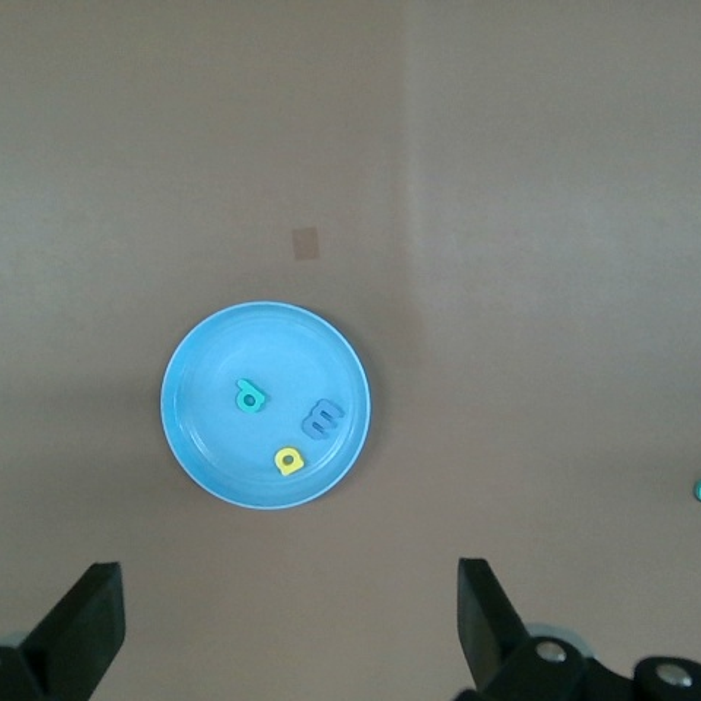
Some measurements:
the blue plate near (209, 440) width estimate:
7.8 in
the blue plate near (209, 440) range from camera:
21.8 in
